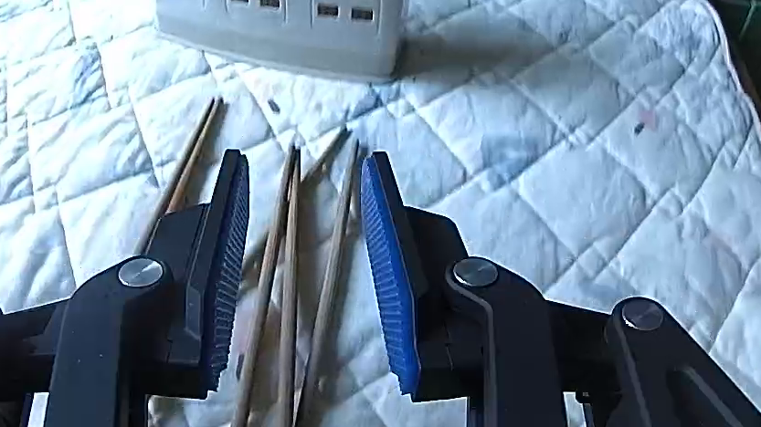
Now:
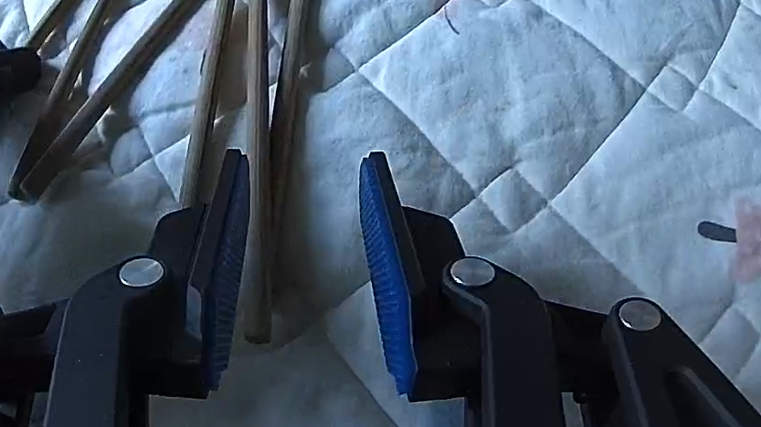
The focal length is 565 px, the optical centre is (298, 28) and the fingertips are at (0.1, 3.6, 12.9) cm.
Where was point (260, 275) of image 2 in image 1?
out of view
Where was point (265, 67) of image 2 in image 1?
[292, 375]
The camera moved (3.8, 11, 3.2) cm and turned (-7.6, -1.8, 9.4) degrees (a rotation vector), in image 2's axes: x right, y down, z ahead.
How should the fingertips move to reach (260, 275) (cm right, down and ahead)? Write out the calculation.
Same point in image 1: out of view, so can't triangulate
Estimated depth: about 14.0 cm
Right of the camera: about -1.0 cm
Down from the camera: about 6.6 cm
From the fingertips = (right, down, depth) - fingertips = (-1.0, 6.6, 14.0) - (0.1, 3.6, 12.9) = (-1.1, 3.0, 1.1) cm
Between the fingers? no
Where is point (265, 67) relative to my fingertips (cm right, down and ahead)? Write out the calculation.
Same point in image 1: (292, 375)
Lens distortion: too large to triangulate
Estimated depth: about 19.8 cm
Right of the camera = (x - centre x) * depth / focal length = (265 - 298) * 19.8 / 565 = -1.2 cm
Down from the camera = (y - centre y) * depth / focal length = (67 - 28) * 19.8 / 565 = 1.4 cm
From the fingertips = (right, down, depth) - fingertips = (-1.2, 1.4, 19.8) - (0.1, 3.6, 12.9) = (-1.3, -2.2, 6.9) cm
Between the fingers? no
